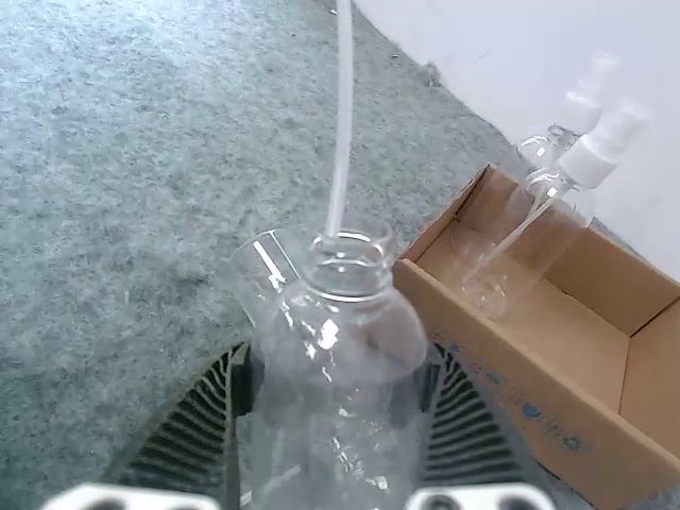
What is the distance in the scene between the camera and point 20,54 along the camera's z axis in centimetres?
31.6

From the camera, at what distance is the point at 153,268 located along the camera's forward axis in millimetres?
242

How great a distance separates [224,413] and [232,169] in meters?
0.23

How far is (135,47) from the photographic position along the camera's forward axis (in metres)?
0.35

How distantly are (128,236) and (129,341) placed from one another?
62 mm

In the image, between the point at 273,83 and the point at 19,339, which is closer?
the point at 19,339

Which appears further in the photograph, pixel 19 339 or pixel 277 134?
pixel 277 134

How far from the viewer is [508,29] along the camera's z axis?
44.0cm

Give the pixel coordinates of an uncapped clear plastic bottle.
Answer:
(342, 308)

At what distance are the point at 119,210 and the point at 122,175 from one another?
0.091 feet

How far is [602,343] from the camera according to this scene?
29.3cm

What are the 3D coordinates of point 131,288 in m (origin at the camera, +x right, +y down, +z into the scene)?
(-0.097, 0.017, 0.230)

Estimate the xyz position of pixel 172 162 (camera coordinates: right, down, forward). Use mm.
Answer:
(-99, -55, 294)

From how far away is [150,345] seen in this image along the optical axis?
0.21 metres

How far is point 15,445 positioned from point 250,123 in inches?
9.52

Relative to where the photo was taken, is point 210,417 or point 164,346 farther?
point 164,346

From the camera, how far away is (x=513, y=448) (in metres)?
0.08

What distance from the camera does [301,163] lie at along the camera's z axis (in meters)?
0.33
